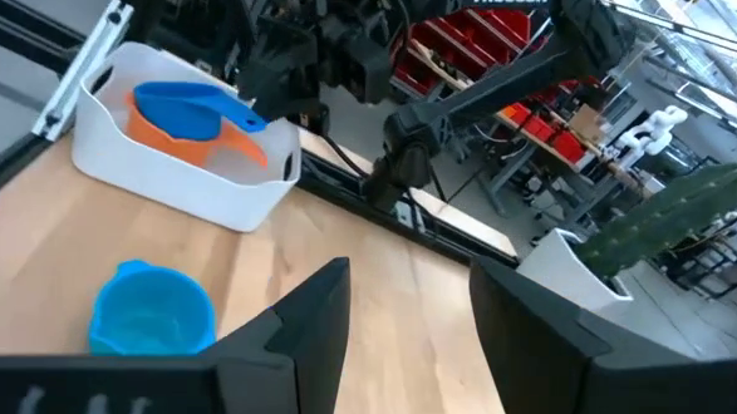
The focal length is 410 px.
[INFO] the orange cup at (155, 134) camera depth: 36.6 centimetres
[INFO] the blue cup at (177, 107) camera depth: 37.7 centimetres
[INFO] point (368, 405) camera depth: 34.7 centimetres
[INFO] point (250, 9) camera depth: 40.4 centimetres
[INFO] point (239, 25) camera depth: 41.4 centimetres
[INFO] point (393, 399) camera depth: 36.9 centimetres
